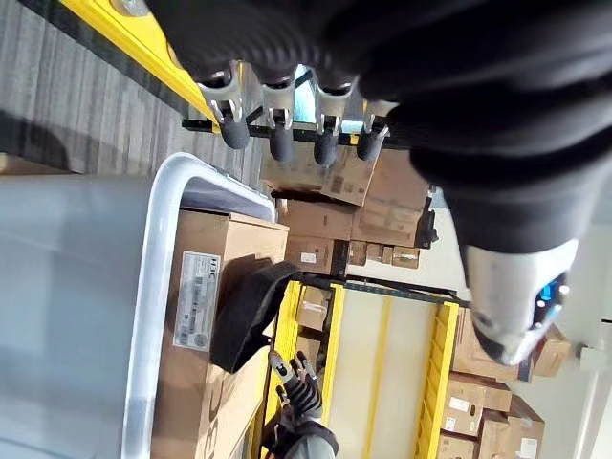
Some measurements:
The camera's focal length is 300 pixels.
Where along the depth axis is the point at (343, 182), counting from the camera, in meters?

1.497 m

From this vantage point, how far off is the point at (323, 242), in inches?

73.3 in

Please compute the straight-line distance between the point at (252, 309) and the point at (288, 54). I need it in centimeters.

32.7 cm

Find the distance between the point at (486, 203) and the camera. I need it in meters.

0.071 m

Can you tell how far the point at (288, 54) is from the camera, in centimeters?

7.0 cm

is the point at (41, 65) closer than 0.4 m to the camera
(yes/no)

no

